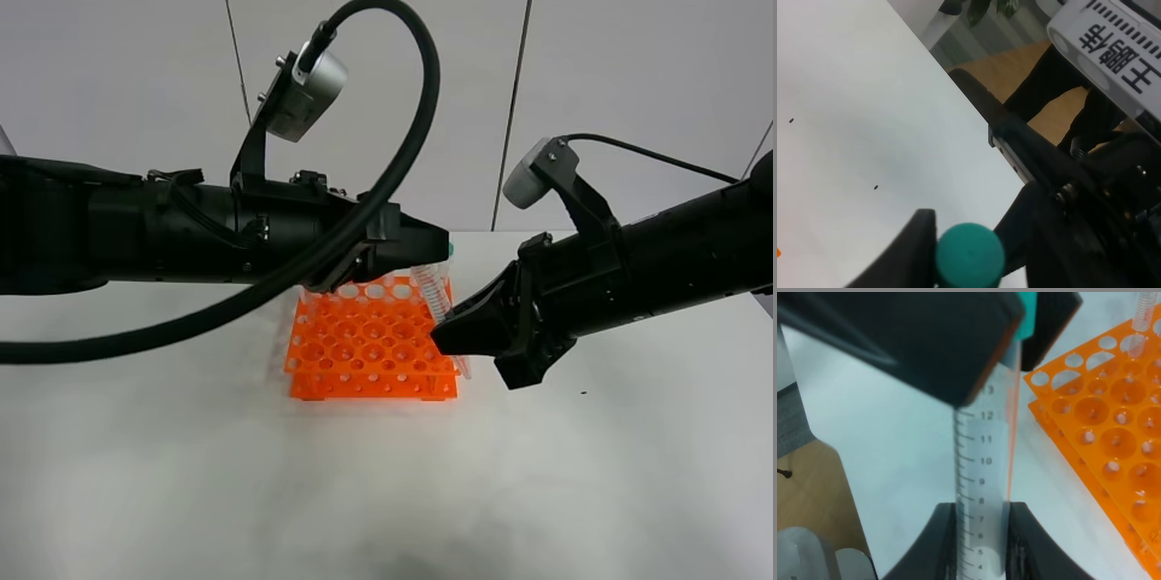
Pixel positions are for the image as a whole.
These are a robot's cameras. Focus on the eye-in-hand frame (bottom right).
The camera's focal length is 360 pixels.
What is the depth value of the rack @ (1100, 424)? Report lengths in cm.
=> The rack @ (1100, 424) sits about 30.9 cm away.
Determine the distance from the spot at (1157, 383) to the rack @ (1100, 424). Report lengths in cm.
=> It comes to 6.7 cm.
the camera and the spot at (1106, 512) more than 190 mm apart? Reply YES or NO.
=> YES
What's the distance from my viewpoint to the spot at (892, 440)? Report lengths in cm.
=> Somewhere near 39.8 cm.
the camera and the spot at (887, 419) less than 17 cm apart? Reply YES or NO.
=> NO
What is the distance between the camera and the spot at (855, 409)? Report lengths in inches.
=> Approximately 16.9 in.
